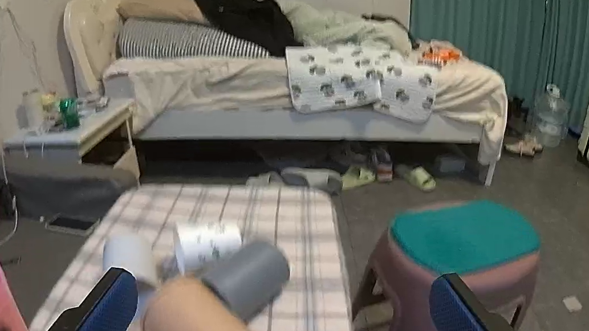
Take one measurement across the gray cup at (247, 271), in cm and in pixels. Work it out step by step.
True size ≈ 7.3 cm
Edge pixels: (231, 254), (274, 300)
Size in pixels = √((274 - 231)² + (300 - 254)²) = 63 px
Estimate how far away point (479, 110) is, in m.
1.487
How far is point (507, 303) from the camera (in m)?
0.505
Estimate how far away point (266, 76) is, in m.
1.490
